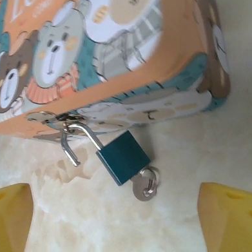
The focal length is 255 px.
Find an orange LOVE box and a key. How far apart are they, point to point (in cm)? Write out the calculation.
Orange LOVE box: pixel (100, 26), depth: about 10.8 cm
Key: pixel (144, 185), depth: about 15.8 cm
Offset across the image: about 8.8 cm
Depth offset = 15.8 - 10.8 = 5.0 cm
Total distance = sqrt(offset across the image^2 + depth offset^2) = sqrt(8.8^2 + 5.0^2) = 10.1 cm
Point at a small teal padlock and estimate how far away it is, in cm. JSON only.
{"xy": [124, 159], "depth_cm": 15.0}
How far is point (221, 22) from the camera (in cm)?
15.1
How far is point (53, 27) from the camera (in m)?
0.14
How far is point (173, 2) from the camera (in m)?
0.10
